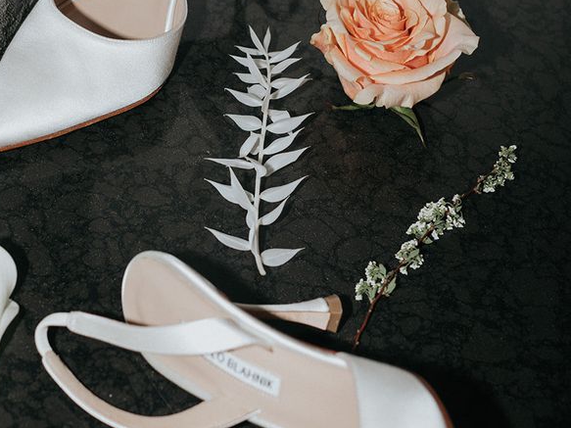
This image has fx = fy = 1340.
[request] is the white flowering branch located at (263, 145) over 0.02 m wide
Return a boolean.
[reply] True
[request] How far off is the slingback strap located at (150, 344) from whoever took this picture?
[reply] 0.535 m
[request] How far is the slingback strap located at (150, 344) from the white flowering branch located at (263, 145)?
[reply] 0.148 m
